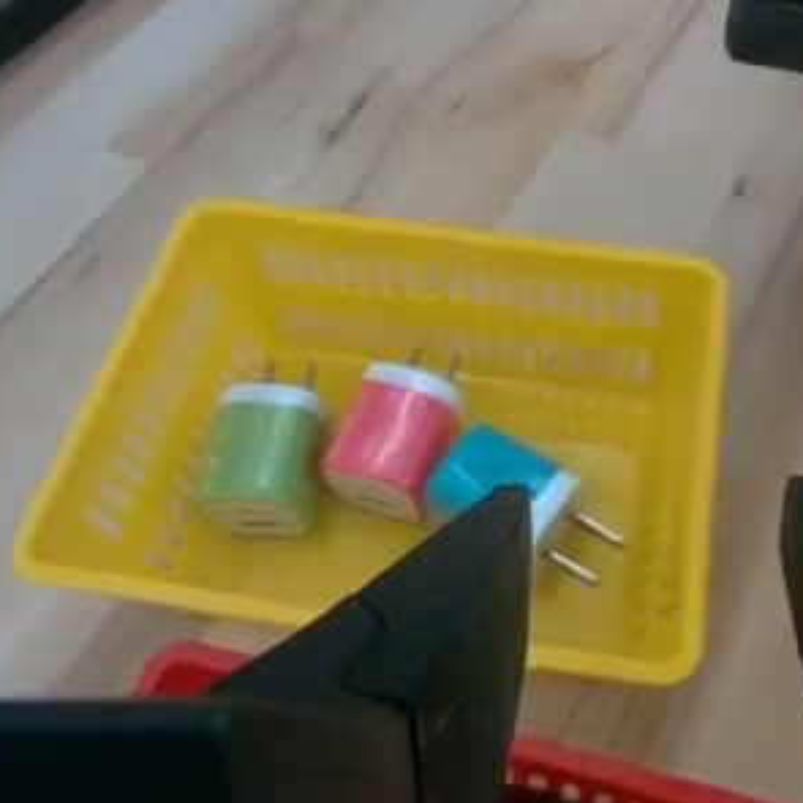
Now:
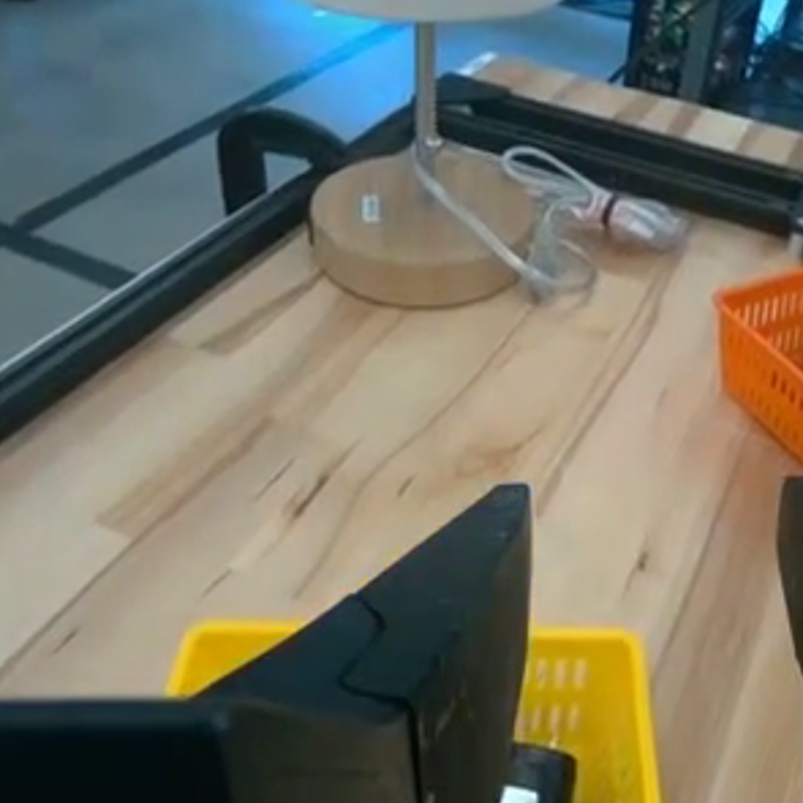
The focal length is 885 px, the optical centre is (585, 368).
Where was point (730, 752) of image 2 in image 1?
out of view
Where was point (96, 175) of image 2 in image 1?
out of view
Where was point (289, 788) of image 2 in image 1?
on the gripper
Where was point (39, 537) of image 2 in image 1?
[49, 165]
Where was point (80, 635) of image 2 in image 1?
[100, 264]
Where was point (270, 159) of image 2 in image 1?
out of view
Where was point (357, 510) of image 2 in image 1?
[402, 132]
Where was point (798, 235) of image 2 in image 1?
out of view
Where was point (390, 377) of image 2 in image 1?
out of view
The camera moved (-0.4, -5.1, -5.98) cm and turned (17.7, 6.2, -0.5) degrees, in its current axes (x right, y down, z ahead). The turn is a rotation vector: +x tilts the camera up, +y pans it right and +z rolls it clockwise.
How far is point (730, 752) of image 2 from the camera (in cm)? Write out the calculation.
Same point in image 1: out of view, so can't triangulate
Depth ≈ 33.6 cm
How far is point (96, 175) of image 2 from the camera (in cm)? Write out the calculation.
Same point in image 1: out of view, so can't triangulate
Depth ≈ 227.7 cm
